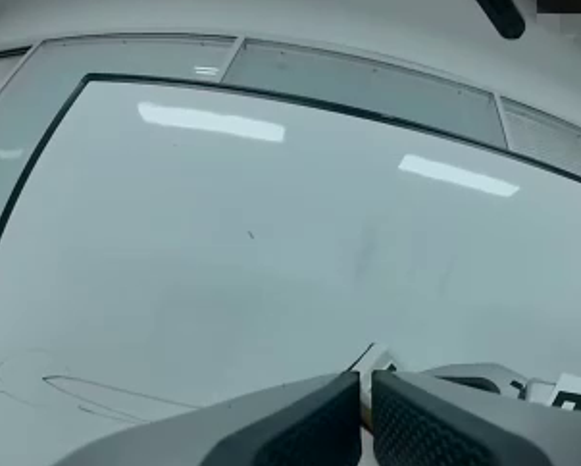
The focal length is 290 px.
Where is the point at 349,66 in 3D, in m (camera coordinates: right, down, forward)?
(0.200, -0.645, 1.016)

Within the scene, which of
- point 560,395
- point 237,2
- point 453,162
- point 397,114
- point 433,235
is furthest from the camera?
point 237,2

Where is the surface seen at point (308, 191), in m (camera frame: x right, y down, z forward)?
(0.025, -0.060, 0.418)

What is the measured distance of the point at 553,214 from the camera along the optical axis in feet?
1.351

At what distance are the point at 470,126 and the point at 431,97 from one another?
189 millimetres

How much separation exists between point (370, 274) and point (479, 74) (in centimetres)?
122.9

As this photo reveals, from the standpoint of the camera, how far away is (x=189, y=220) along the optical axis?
399mm

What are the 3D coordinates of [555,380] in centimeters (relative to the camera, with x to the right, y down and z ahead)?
(39.4, 23.6, 29.8)

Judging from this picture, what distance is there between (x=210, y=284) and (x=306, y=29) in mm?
1148

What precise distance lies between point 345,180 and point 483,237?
24.2 cm

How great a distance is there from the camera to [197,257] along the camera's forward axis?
1.246ft

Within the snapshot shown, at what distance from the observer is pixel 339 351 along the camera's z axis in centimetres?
33.4

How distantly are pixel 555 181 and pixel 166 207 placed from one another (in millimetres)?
724

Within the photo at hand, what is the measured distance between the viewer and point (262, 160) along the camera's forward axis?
1.433 feet

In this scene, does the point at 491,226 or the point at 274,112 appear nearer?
the point at 491,226

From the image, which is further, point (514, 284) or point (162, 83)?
point (162, 83)

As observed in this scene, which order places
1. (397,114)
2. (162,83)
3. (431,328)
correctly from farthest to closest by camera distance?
(397,114) → (162,83) → (431,328)

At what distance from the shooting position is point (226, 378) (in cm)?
32.4

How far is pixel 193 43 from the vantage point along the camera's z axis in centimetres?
105.3

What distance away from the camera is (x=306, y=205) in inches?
16.10

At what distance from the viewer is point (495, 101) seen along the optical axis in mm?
956

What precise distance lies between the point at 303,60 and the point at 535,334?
3.694 ft

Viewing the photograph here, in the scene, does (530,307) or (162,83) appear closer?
(530,307)
